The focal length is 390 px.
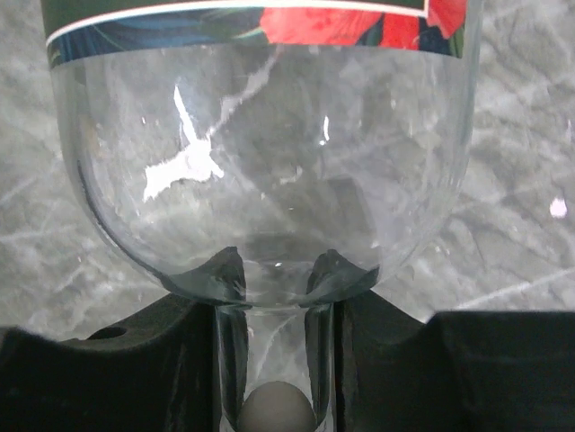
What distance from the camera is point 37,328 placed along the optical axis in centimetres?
17.9

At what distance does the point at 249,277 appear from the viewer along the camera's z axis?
8.2 cm

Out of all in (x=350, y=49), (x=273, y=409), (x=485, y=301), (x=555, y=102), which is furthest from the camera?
(x=485, y=301)

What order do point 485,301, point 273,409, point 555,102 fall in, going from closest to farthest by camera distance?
point 273,409
point 555,102
point 485,301

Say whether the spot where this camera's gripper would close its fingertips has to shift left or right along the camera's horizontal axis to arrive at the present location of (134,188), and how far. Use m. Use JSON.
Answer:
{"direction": "left", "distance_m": 0.029}

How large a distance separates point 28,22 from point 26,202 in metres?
0.070

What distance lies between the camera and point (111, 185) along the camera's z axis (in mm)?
82

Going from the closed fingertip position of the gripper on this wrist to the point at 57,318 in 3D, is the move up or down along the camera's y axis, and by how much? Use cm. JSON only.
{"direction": "down", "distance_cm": 2.8}

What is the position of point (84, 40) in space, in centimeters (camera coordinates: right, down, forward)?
(-3.8, -3.3, 7.3)

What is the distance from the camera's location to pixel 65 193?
0.529 ft

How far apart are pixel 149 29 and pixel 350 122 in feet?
0.127

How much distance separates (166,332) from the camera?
0.244ft

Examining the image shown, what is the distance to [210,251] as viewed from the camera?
3.16 inches

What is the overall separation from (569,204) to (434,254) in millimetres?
55

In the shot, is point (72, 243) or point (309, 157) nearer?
point (309, 157)

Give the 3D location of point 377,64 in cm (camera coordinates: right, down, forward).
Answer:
(1.6, -2.7, 6.9)

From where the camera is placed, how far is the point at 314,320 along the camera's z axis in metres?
0.103

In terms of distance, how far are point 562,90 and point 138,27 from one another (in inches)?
5.70

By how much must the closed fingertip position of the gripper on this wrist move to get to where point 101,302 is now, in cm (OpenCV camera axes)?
(-8.0, 2.0, 2.4)

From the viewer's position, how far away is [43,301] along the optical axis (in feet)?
0.576

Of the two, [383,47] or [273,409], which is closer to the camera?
[383,47]

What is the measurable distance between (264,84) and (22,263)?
0.158 meters

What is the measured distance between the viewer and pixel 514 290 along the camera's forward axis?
159mm

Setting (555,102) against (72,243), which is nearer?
(555,102)

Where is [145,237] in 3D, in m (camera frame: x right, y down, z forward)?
(-0.030, 0.004, 0.083)

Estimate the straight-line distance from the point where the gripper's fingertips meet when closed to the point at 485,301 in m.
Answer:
0.088

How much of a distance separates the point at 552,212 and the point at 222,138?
14.0cm
